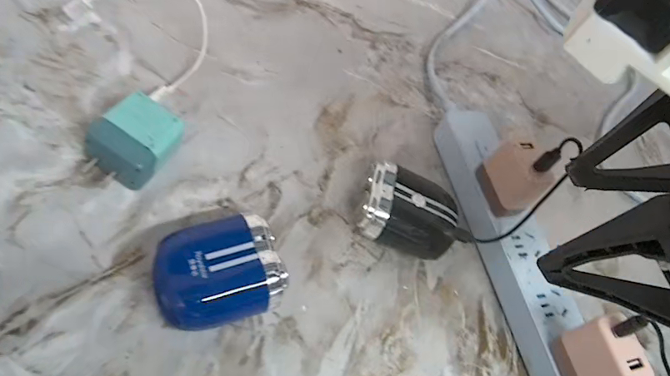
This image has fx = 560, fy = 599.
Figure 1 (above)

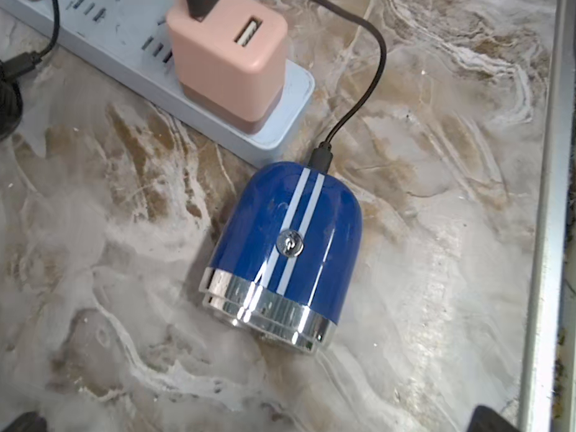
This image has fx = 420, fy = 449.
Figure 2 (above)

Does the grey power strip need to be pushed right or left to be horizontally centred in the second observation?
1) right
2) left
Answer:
1
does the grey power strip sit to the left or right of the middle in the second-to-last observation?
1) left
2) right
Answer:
2
